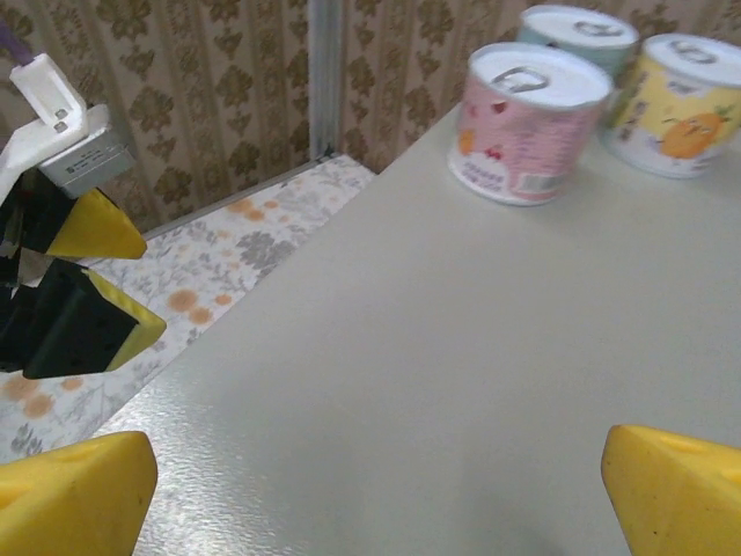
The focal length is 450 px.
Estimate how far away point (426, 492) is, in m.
0.15
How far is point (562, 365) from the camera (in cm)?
18.7
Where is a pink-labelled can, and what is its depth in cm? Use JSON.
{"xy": [527, 122], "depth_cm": 23.2}
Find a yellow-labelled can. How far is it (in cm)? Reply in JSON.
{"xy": [691, 104], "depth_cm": 26.3}
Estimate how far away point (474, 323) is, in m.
0.20
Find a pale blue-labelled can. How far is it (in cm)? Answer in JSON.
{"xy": [579, 29], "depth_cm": 29.7}
